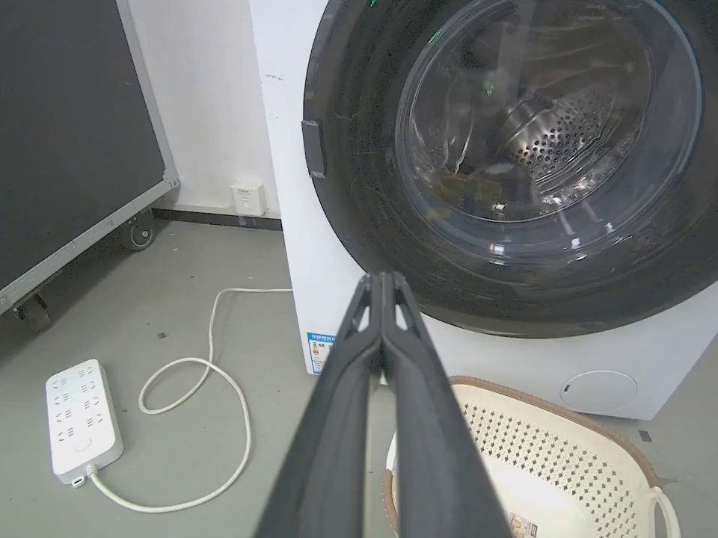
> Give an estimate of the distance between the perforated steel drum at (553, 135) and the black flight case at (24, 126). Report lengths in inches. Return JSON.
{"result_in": 37}
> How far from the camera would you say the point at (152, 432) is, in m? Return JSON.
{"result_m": 0.66}
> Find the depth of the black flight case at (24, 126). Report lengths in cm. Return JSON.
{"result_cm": 72}
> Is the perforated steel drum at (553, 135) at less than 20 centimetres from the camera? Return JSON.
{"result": false}
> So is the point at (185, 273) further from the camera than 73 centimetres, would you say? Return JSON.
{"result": true}
